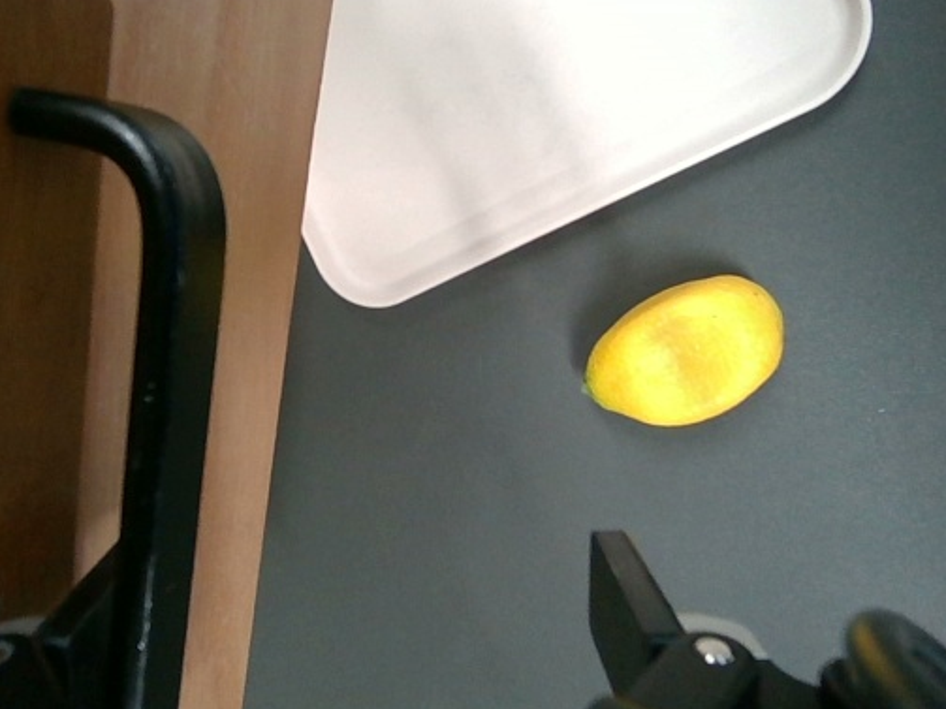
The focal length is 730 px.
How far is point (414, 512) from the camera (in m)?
0.390
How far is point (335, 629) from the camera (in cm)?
41.8
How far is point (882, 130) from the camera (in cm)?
29.3
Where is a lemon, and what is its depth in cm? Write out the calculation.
Location: (696, 346)
Edges: (596, 400), (780, 308)
Size in the image = √((780 - 596)² + (400 - 308)²) = 206 px
True size ≈ 8.3 cm
Distance from the camera = focal length × true size / size in the image = 730 × 8.3 / 206 = 29.4 cm
